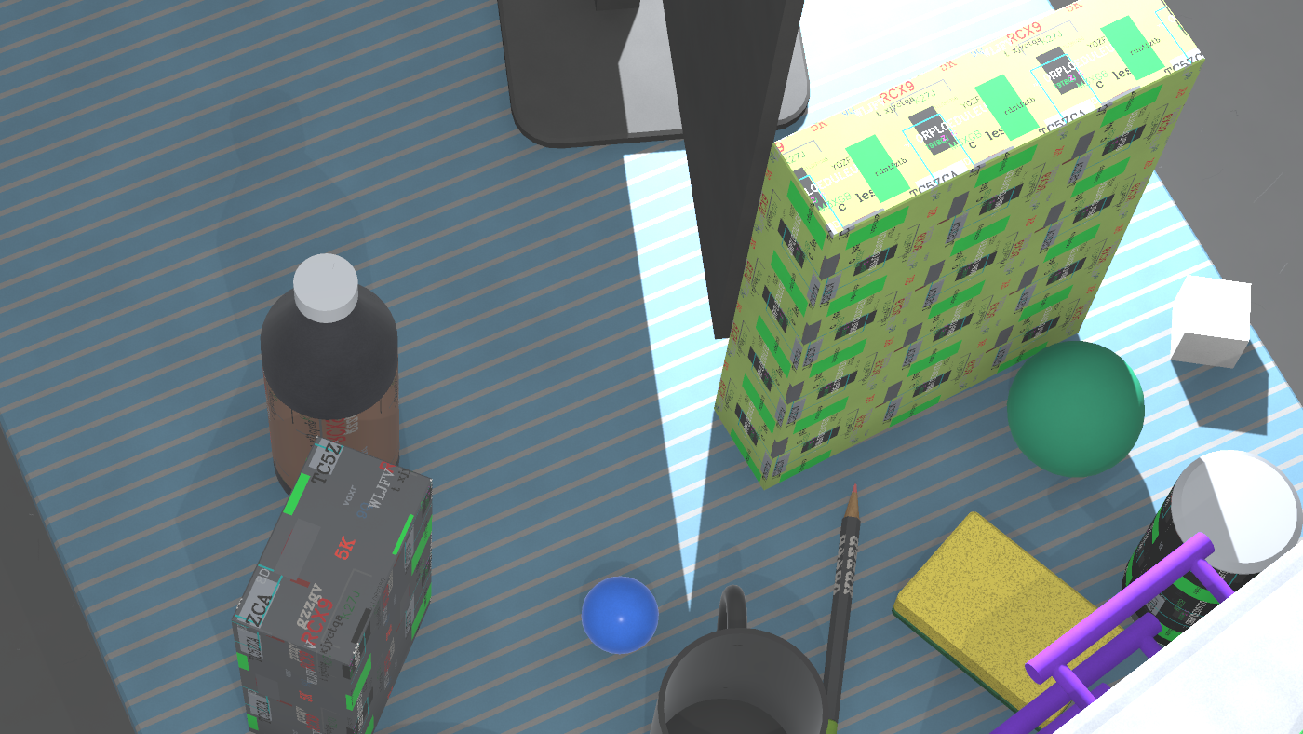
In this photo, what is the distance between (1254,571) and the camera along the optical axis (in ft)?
4.797

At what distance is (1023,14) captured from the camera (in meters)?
1.728

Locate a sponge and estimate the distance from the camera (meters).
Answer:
(993, 610), 1.545 meters

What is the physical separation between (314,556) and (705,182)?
0.946ft

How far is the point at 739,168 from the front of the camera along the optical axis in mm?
1396

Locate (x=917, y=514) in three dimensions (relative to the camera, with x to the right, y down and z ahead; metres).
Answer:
(0.142, 0.079, 1.591)

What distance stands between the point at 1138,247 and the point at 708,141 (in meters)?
0.308

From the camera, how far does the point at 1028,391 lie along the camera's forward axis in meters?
1.562

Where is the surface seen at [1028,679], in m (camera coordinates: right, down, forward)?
(0.194, 0.160, 1.531)

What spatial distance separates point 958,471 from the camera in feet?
5.260

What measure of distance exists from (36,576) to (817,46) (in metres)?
0.924

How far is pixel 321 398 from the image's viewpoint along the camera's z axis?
143.5cm

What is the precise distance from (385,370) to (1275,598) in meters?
0.450

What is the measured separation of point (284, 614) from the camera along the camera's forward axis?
53.82 inches

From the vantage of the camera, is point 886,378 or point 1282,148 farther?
point 1282,148

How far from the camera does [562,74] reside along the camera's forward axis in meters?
1.678

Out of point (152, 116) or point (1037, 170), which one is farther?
point (152, 116)

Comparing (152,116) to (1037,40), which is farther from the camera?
(152,116)
